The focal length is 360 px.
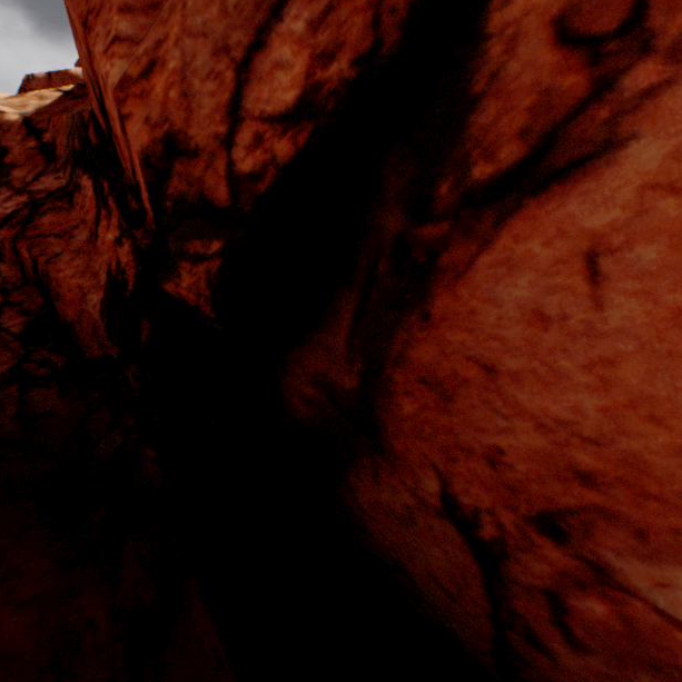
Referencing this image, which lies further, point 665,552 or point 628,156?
point 665,552

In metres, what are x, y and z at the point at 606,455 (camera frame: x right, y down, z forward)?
(2.35, 1.02, 3.16)

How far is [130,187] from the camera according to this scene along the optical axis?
5444 millimetres

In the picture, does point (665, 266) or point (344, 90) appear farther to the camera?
point (344, 90)

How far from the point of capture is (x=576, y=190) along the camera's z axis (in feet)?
10.00

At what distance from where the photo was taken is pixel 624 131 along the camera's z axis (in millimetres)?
2794

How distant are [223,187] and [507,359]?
3.81 meters

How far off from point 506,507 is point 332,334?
3119mm

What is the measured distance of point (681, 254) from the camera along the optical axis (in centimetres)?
268

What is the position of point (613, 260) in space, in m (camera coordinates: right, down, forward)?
(2.22, -0.65, 2.94)

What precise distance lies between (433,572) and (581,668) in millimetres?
1700

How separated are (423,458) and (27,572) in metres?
4.35

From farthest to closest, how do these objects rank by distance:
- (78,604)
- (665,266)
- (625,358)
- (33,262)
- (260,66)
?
(33,262)
(260,66)
(78,604)
(625,358)
(665,266)

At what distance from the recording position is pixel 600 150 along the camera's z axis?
2909 mm

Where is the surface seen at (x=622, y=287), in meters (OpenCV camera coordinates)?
(2.29, -0.43, 2.93)

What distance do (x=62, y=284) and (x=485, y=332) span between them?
6.74 m

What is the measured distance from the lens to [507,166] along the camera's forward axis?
3382 mm

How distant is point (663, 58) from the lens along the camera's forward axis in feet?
8.55

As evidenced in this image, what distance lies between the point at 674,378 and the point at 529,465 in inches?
56.7

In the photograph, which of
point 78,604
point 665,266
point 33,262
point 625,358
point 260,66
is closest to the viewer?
point 665,266

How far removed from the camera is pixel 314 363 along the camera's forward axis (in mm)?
5821

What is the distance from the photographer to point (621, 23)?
107 inches

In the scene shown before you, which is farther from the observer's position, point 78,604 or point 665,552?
point 78,604
